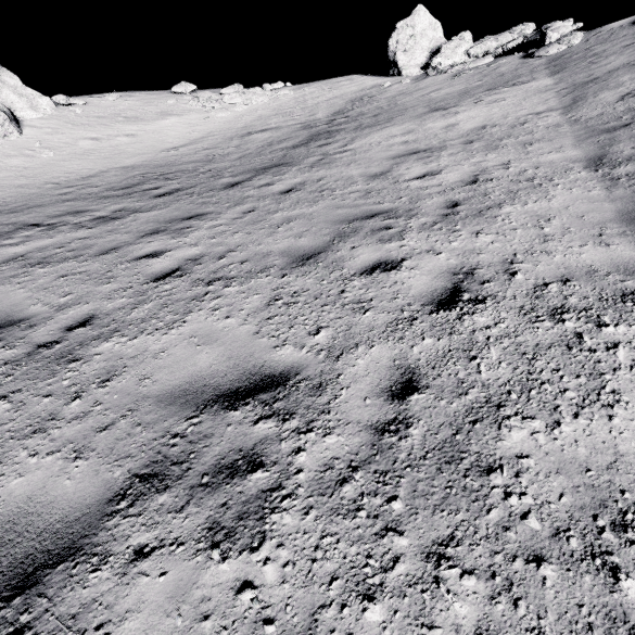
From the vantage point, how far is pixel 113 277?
5561 millimetres

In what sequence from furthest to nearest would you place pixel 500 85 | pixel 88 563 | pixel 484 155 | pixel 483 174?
pixel 500 85
pixel 484 155
pixel 483 174
pixel 88 563

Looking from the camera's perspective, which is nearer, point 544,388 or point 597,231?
point 544,388

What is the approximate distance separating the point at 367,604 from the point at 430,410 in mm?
1293

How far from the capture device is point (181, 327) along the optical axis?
4.05 m

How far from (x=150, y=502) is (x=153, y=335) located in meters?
2.06

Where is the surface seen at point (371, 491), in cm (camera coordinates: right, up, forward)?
(35, -110, 224)

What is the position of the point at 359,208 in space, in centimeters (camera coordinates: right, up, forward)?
(80, 203, 643)

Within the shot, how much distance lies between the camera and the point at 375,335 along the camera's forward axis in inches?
135

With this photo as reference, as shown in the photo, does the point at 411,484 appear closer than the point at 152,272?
Yes

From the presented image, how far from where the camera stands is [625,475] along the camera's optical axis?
209cm

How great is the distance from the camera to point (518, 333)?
3154mm

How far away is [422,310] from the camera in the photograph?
11.9 ft

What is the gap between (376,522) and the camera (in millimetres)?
2079

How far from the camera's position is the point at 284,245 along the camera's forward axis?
5550 millimetres

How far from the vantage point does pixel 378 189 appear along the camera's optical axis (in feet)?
23.9

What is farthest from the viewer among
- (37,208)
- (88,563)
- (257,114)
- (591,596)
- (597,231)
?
(257,114)

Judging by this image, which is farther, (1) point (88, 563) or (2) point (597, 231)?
(2) point (597, 231)

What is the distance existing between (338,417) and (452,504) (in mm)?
965

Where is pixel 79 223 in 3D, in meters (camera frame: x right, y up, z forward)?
(-5.80, 2.32, 8.51)

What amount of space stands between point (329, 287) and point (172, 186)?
8.72 m

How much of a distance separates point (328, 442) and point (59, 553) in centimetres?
179

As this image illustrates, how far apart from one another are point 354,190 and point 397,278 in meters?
4.03
